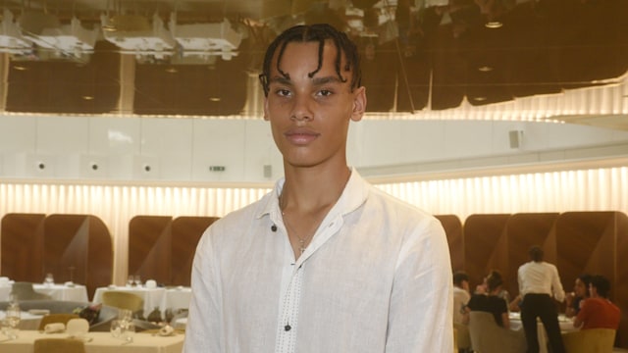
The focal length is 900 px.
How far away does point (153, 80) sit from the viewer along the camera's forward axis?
9.27m

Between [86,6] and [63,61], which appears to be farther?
[63,61]

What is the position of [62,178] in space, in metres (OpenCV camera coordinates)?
(-4.58, 0.04, 16.34)

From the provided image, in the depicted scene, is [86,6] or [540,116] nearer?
[86,6]

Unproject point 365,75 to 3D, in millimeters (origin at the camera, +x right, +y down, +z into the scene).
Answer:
(491, -960, 8562)

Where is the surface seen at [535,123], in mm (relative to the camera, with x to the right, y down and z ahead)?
(3265, -789, 13242)

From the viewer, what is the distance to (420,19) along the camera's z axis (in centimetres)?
662

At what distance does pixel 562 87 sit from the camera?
28.5 feet

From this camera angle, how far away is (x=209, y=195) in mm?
16781

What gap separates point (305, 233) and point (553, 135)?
11.8 meters

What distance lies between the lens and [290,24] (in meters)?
7.05

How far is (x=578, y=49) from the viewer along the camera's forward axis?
7.33m

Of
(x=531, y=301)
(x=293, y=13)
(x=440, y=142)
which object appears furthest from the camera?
(x=440, y=142)

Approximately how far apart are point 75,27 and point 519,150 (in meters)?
7.82

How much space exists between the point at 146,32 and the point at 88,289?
385 inches

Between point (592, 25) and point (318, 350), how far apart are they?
5624mm

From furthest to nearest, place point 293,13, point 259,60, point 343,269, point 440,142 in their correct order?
point 440,142 > point 259,60 > point 293,13 > point 343,269

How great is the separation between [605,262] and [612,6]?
678 centimetres

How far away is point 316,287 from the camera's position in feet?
5.38

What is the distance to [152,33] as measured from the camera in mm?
7559

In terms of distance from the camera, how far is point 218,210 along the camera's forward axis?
1680 cm

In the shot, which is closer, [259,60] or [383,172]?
[259,60]

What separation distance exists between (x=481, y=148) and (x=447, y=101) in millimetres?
4451
